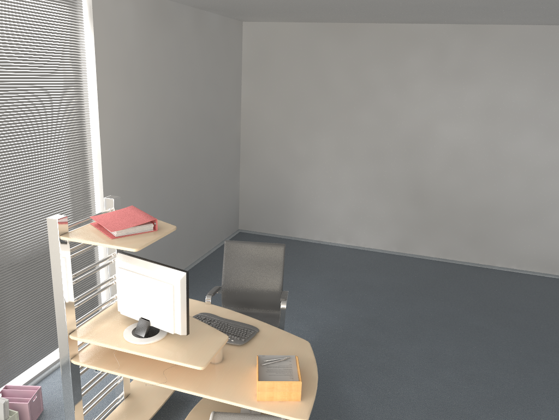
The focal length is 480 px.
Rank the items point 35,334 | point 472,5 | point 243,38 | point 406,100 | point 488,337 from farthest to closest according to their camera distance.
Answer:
point 243,38
point 406,100
point 488,337
point 472,5
point 35,334

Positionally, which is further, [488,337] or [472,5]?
[488,337]

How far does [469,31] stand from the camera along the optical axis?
18.9 feet

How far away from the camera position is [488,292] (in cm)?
562

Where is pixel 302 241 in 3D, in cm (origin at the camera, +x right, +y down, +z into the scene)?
(34, 46, 706)

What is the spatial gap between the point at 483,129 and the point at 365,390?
3754 mm

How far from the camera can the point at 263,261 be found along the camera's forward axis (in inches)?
150

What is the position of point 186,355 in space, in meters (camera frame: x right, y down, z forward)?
(-0.49, 0.77, 2.56)

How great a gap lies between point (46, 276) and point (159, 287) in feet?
5.36

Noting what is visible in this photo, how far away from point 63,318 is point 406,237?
4.91 meters

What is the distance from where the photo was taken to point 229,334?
3046 millimetres

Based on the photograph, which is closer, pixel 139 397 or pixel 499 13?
pixel 139 397

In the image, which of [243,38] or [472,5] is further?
[243,38]

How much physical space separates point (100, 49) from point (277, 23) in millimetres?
3105

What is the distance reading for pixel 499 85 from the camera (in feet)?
19.0

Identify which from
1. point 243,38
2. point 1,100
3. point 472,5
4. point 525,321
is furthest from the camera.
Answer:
point 243,38

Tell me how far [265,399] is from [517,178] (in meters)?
4.84

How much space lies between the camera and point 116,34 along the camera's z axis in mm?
4103

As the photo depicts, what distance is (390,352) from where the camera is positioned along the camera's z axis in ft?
14.1

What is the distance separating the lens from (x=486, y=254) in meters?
6.34

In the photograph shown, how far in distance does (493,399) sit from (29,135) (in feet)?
13.0

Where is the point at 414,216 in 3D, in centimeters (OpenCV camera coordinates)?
(181, 8, 651)

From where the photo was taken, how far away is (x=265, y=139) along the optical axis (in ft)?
22.6
